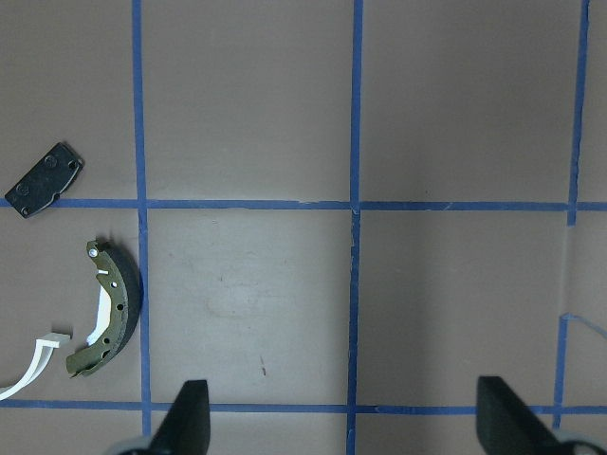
Distance of the spot at pixel (92, 155) from the lens? Answer: Its depth is about 484mm.
Not the pixel distance, the real one: how far is the spot at pixel (358, 241) from the spot at pixel (309, 40)? Answer: That's roughly 221mm.
From this vantage point, how far off is the spot at pixel (432, 275)? Answer: It's roughly 500mm from the lens.
Estimate how far the spot at pixel (432, 275) lies from the spot at pixel (228, 390) in the physical scene. Answer: It's about 272mm.
What's the distance between the spot at pixel (92, 155) and the spot at pixel (207, 306)? Answer: That's roughly 208mm.
